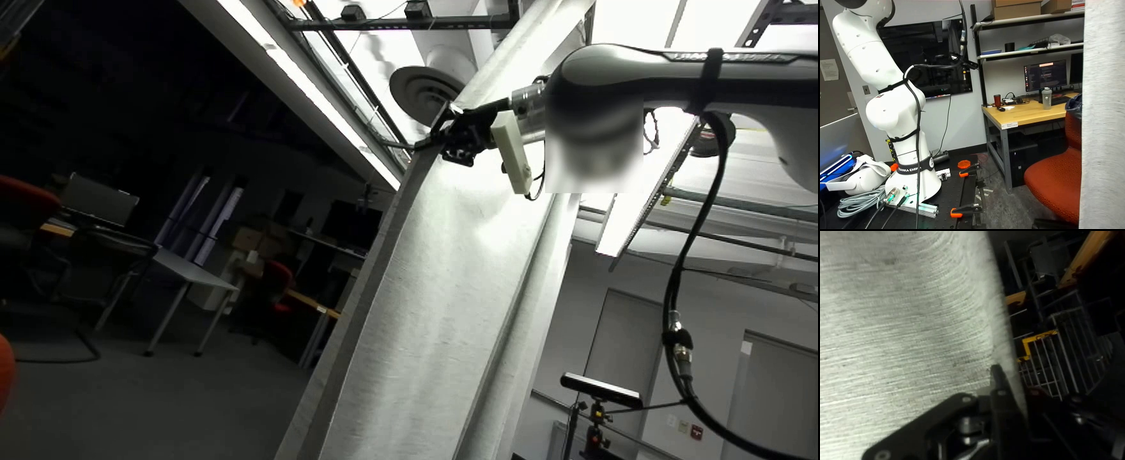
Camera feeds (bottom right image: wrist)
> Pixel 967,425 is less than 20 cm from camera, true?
yes
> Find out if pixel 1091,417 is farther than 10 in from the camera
no
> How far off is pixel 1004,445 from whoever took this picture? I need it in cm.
Looks like 8.5 cm.
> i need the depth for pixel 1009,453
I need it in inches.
3.2 in or so.
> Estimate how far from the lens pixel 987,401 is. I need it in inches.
That's 5.1 in.
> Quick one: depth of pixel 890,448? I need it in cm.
Somewhere near 8.8 cm.
